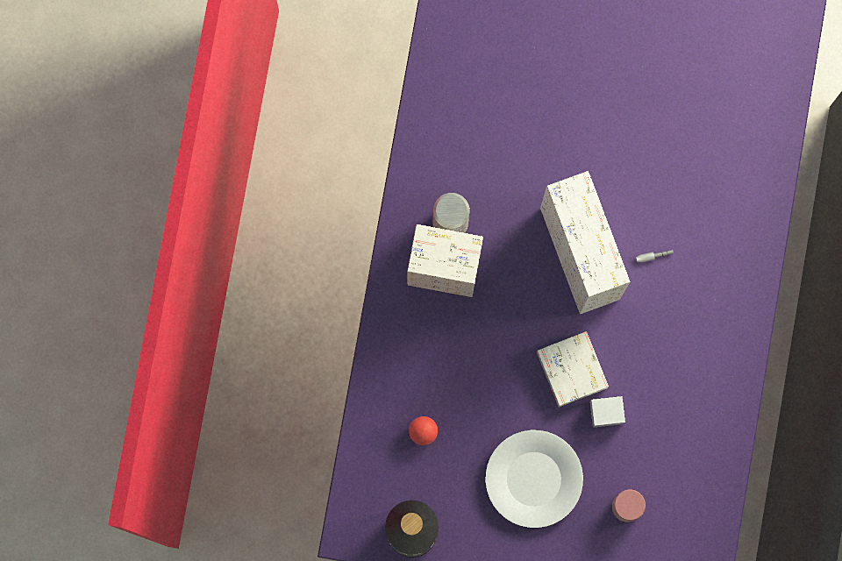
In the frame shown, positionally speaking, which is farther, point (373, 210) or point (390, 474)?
point (373, 210)

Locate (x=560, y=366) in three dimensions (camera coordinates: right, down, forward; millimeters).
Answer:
(206, 128, 4307)

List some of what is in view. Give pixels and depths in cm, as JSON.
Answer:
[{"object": "bottle", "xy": [411, 529], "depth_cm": 400.5}]

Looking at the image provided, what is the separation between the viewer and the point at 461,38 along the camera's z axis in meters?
4.396

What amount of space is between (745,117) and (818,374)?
56.9 cm

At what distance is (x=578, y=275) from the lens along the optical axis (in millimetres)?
4158

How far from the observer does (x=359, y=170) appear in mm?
5281

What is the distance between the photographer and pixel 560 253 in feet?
14.149

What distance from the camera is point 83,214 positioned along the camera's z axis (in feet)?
17.292

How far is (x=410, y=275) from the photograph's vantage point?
13.864 feet

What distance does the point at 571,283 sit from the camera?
430.4 cm

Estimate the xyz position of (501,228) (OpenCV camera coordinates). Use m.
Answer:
(0.120, -0.078, 4.360)

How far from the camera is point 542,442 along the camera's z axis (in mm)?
4309

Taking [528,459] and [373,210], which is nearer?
[528,459]

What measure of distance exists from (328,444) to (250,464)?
144 millimetres

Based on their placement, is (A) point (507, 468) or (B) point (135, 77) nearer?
(A) point (507, 468)

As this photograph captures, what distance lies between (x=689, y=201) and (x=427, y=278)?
436 millimetres

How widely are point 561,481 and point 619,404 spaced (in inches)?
5.68
